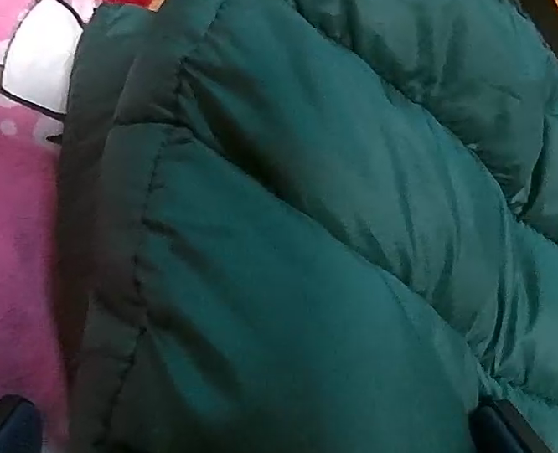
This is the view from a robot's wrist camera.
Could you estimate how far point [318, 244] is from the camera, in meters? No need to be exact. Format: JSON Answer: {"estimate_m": 0.08}
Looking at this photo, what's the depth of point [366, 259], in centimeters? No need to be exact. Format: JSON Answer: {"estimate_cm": 8}
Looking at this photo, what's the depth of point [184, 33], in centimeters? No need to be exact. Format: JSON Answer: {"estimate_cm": 8}
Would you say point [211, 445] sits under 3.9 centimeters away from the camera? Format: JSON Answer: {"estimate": false}
